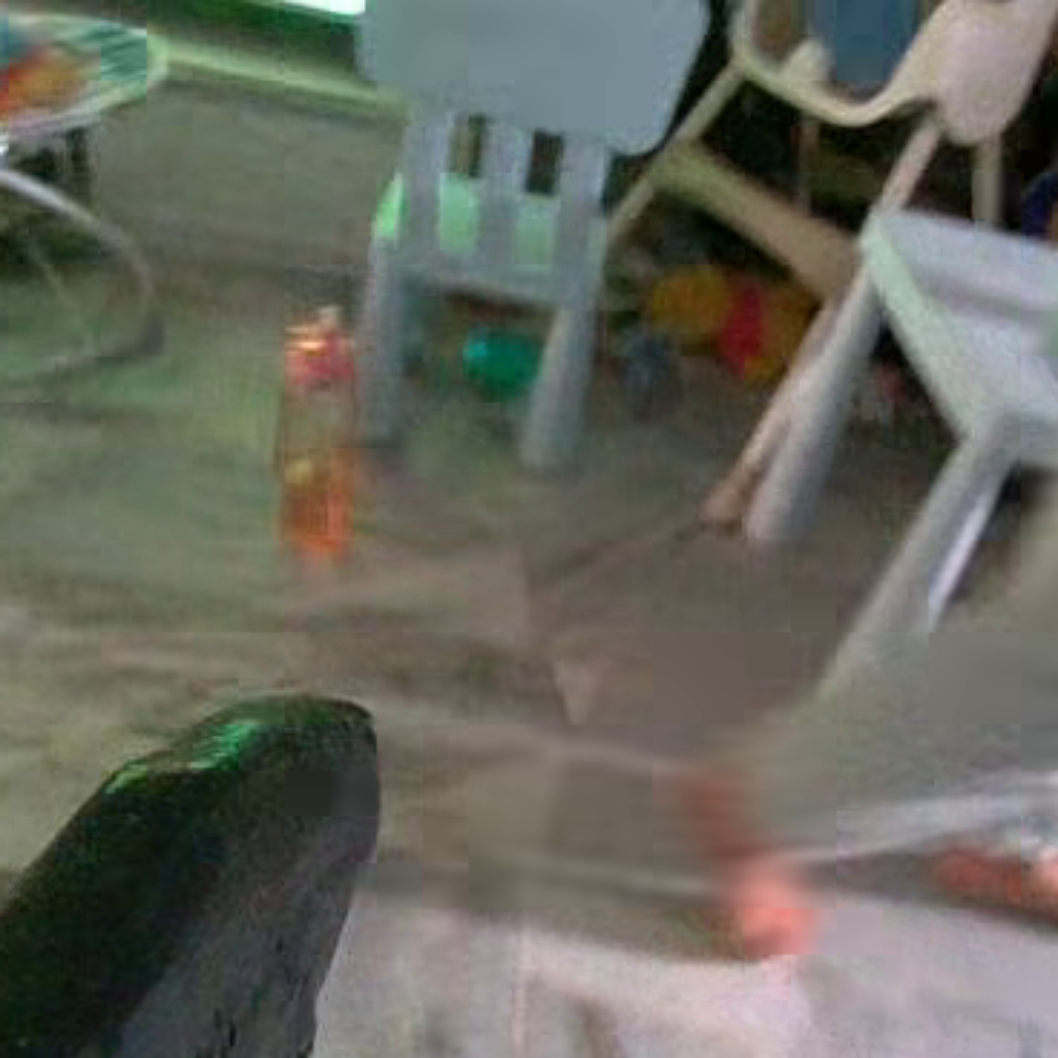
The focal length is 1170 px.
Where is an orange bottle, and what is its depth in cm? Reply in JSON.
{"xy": [317, 426], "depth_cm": 123.8}
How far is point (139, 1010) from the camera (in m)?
0.061
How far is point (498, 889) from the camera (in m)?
1.039
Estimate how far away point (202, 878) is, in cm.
6.8
